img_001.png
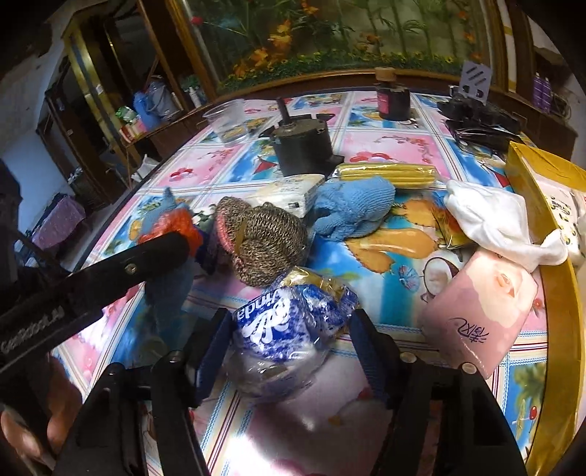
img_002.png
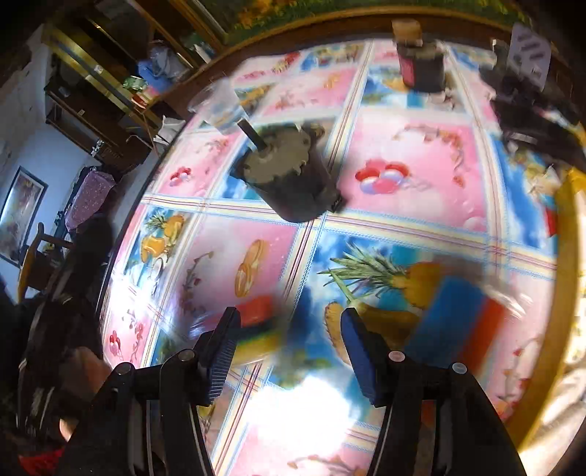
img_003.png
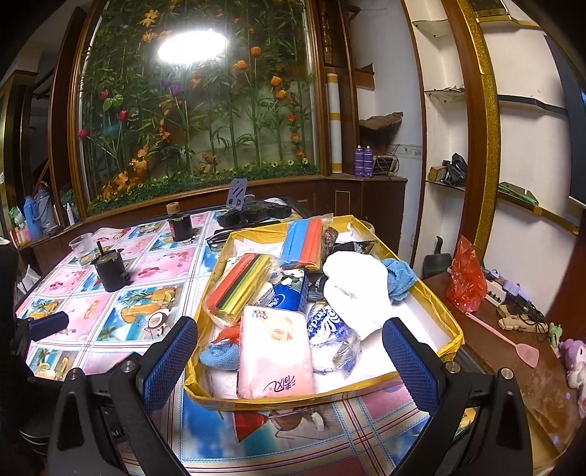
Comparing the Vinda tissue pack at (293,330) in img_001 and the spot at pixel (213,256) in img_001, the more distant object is the spot at pixel (213,256) in img_001.
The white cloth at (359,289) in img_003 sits 21 centimeters from the camera.
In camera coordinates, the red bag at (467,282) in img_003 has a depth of 75 centimeters.
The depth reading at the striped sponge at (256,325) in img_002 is 16 centimeters.
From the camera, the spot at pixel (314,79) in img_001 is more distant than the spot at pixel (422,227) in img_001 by 79 centimeters.
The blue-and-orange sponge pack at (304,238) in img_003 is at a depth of 29 centimeters.
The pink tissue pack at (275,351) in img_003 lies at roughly 16 centimeters from the camera.
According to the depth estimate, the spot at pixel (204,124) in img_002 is 36 centimeters from the camera.
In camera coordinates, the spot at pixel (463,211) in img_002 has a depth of 13 centimeters.
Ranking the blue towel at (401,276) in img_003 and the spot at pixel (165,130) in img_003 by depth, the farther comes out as the spot at pixel (165,130) in img_003.
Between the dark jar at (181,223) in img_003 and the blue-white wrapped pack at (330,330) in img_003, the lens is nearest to the blue-white wrapped pack.
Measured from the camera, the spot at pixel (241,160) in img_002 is 17 centimeters away.
